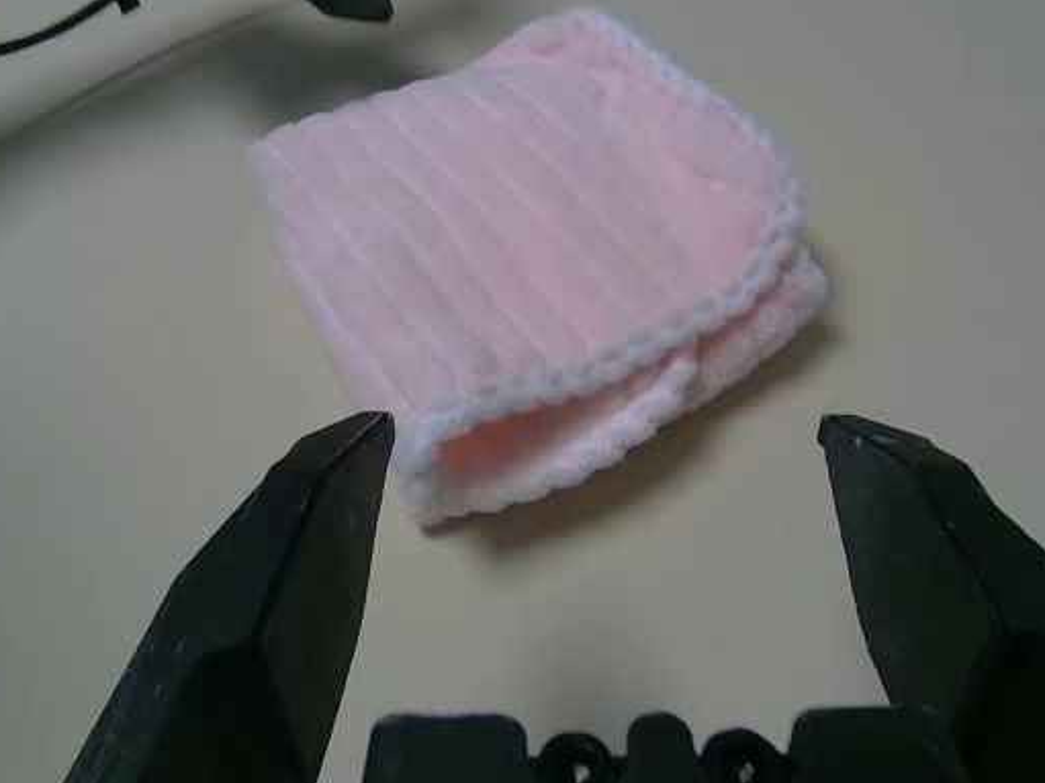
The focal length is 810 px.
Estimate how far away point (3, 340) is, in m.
0.273
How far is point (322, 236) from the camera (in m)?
0.240
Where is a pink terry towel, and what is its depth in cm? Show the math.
Position in the image: (544, 250)
Edge pixels: (331, 346), (781, 158)
Size in the image = √((781 − 331)² + (346 − 158)²) = 488 px
Physical size ≈ 13.8 cm
Depth = focal length × physical size ÷ size in the image = 810 × 13.8 ÷ 488 = 22.9 cm
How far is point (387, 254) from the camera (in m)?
0.228
